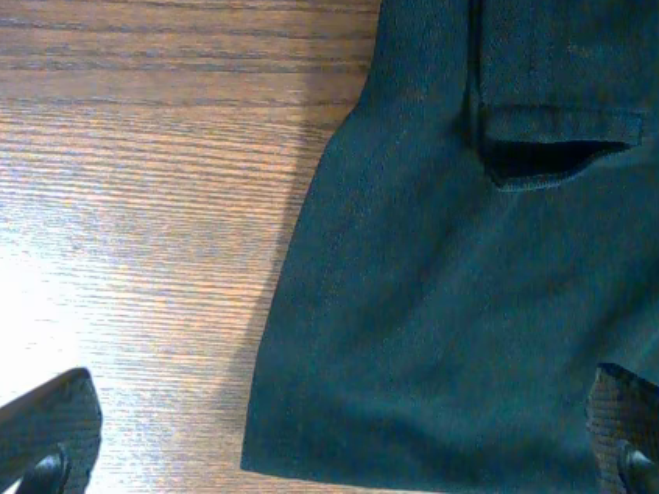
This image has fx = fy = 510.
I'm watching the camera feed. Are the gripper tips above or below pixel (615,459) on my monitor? above
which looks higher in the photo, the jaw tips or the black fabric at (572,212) the black fabric at (572,212)
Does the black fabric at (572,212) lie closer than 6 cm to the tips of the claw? no
